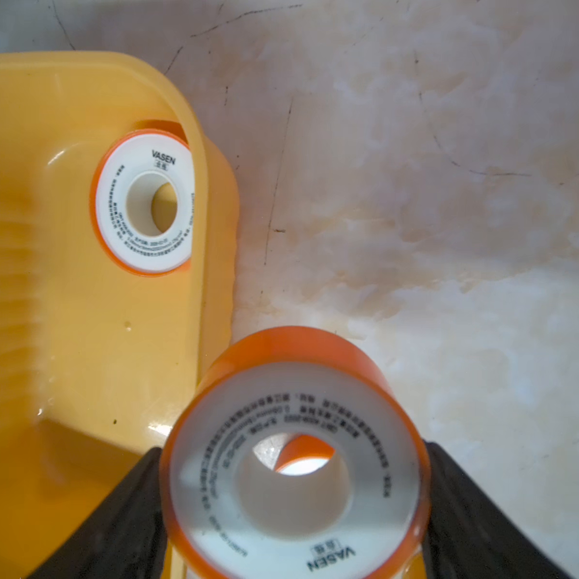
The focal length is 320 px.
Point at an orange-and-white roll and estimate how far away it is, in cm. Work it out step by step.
Pixel: (338, 521)
Endpoints: (163, 453), (426, 453)
Apparent size = 426 - 163 = 263 px
True size ≈ 5.9 cm
Distance from the camera = focal length · true size / apparent size = 320 · 5.9 / 263 = 7.2 cm
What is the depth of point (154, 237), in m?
0.18
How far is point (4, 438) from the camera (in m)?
0.21
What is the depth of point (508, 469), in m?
0.17
